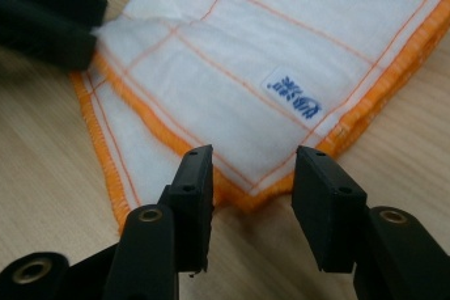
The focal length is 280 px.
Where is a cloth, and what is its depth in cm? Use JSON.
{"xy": [263, 59], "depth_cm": 12.3}
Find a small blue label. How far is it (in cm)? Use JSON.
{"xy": [293, 92], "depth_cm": 11.1}
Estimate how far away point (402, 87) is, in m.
0.14
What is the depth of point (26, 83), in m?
0.18
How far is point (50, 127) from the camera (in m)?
0.16
